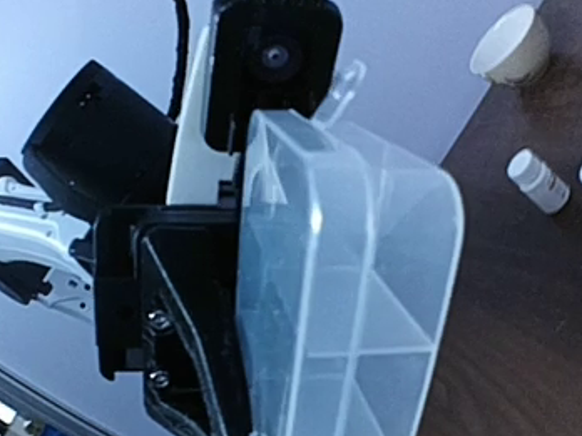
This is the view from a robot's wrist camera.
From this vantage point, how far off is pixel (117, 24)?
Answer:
Around 727 millimetres.
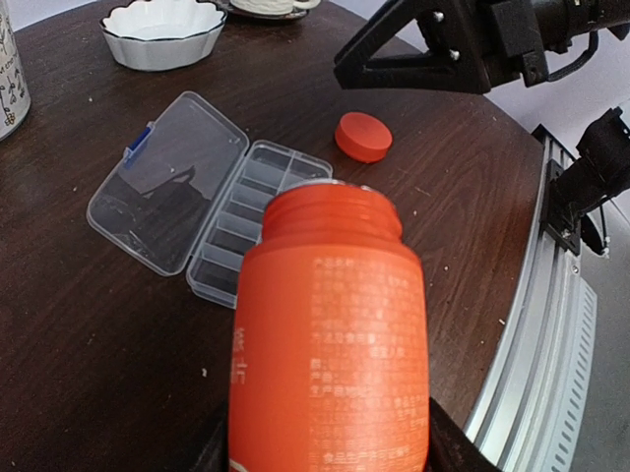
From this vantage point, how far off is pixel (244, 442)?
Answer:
Around 62 millimetres.
